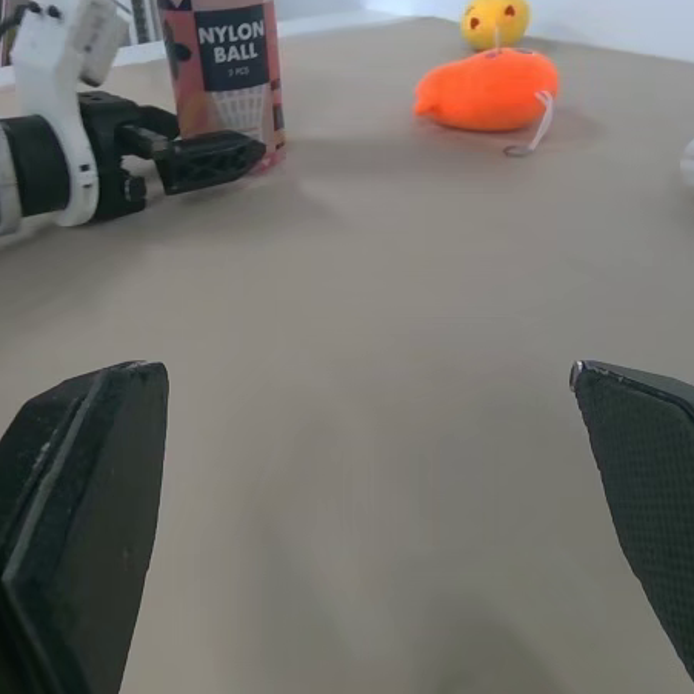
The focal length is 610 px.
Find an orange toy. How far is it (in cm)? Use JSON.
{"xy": [500, 90], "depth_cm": 40.2}
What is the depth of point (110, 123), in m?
0.324
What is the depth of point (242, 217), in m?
0.333
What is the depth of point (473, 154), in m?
0.390
